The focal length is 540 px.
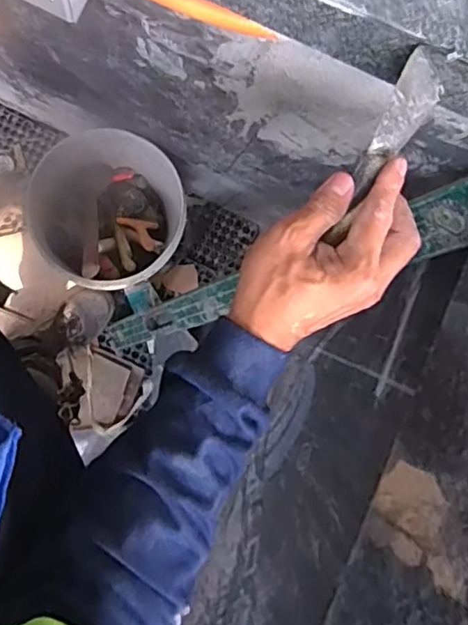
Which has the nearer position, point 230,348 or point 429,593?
point 230,348

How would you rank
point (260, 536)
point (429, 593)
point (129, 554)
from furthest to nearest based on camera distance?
point (260, 536)
point (429, 593)
point (129, 554)

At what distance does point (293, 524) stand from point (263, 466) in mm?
157

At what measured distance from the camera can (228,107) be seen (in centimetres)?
62.9

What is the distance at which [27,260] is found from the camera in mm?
1267

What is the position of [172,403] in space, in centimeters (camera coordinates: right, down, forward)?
(-4.3, 5.3, 38.2)

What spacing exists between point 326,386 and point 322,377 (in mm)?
24

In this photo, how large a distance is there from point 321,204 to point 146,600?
0.252 meters

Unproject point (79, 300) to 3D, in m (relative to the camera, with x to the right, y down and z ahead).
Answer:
(-0.361, -0.036, 1.253)

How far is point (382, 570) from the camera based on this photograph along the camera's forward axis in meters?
0.454

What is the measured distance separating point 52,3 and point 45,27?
26.3cm

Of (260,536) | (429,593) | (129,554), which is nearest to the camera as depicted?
(129,554)

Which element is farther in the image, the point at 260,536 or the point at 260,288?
the point at 260,536

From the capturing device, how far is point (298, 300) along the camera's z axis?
0.362m

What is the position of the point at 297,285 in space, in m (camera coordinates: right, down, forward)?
(0.037, -0.022, 0.358)

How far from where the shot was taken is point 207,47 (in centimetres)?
48.4

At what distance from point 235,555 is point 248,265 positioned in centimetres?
63.6

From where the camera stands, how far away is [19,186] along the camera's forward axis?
128.6 centimetres

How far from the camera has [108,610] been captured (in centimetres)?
34.8

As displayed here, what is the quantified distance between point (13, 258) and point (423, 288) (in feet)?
3.137

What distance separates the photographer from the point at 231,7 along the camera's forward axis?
1.153 feet

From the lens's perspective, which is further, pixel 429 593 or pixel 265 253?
pixel 429 593

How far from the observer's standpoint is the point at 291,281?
358mm
